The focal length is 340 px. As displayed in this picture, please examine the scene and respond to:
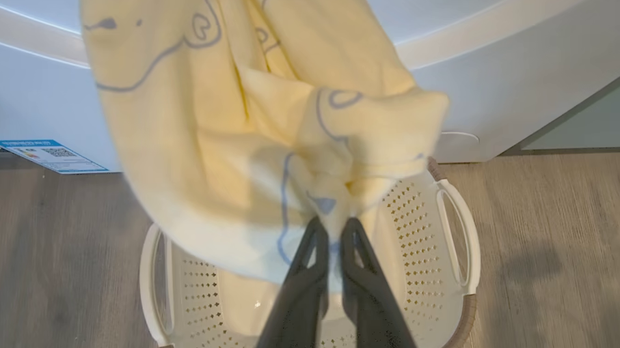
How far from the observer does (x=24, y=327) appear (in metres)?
0.459

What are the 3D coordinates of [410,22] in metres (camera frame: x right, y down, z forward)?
(0.066, -0.101, 0.216)

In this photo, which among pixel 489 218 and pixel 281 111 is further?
pixel 489 218

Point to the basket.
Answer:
(461, 244)

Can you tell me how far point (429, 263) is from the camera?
361 mm

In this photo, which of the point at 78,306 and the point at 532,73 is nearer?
the point at 532,73

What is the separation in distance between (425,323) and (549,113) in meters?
0.250

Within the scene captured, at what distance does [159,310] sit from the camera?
0.325 meters

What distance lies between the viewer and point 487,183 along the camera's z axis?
498 mm

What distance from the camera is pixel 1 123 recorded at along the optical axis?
1.032 feet

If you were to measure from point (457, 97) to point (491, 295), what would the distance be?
1.046 ft

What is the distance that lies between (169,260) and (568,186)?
58.3 centimetres

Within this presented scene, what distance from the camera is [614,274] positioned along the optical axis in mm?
460

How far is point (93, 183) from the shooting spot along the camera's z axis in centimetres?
51.1

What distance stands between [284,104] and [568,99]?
30.6cm

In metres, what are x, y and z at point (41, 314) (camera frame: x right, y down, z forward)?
(-0.364, 0.191, 0.463)

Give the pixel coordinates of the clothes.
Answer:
(227,108)

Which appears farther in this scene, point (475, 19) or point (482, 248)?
point (482, 248)

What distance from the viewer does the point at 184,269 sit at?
1.204 ft
